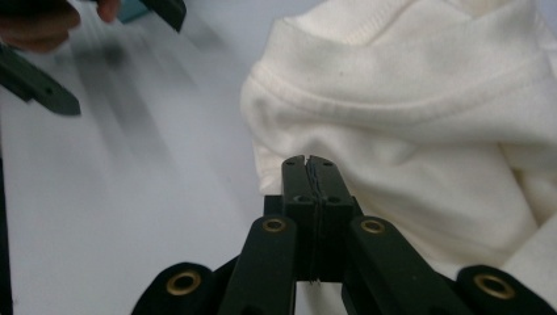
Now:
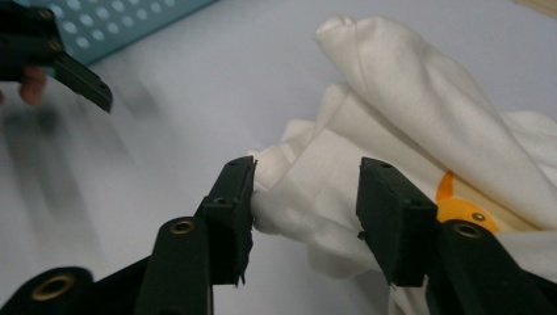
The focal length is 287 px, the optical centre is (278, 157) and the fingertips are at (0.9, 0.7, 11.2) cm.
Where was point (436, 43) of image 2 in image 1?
out of view
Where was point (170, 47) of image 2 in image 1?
out of view
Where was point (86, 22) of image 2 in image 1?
out of view
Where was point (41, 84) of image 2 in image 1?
[116, 2]
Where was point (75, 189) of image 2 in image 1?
[144, 110]
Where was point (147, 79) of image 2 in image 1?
[210, 18]
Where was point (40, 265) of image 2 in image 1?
[114, 179]
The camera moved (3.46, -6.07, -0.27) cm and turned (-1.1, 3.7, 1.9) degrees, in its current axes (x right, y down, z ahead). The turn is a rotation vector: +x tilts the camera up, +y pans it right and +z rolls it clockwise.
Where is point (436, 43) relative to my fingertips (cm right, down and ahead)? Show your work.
Match in image 1: out of view, so can't triangulate
Estimated depth ~ 24.6 cm
Right of the camera ~ 13.8 cm
Down from the camera ~ -9.9 cm
From the fingertips = (right, down, depth) - fingertips = (13.8, -9.9, 24.6) - (0.9, 0.7, 11.2) = (12.9, -10.6, 13.4) cm
Is that point where the fingertips would close? no
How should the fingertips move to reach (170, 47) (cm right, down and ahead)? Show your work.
Match in image 1: out of view, so can't triangulate
Estimated depth ~ 28.1 cm
Right of the camera = (x - centre x) * depth / focal length = (170 - 278) * 28.1 / 287 = -10.6 cm
Down from the camera = (y - centre y) * depth / focal length = (47 - 157) * 28.1 / 287 = -10.8 cm
From the fingertips = (right, down, depth) - fingertips = (-10.6, -10.8, 28.1) - (0.9, 0.7, 11.2) = (-11.5, -11.5, 16.9) cm
Is that point where the fingertips would close? no
